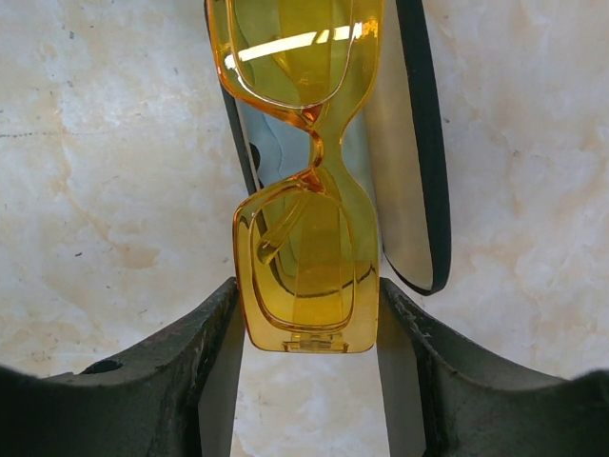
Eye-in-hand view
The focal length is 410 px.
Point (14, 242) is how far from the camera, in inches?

8.6 in

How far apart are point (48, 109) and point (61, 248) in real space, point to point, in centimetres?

7.1 cm

